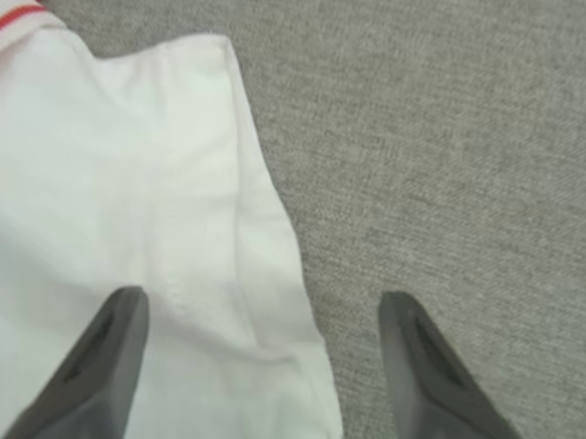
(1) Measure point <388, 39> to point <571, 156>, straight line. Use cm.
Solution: 5.2 cm
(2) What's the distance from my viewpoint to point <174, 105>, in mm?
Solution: 130 mm
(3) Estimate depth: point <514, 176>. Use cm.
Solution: 14.1 cm
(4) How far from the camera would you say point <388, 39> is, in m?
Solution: 0.149 m
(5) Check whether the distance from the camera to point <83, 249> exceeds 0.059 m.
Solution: Yes
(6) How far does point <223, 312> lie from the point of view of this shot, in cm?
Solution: 12.2 cm
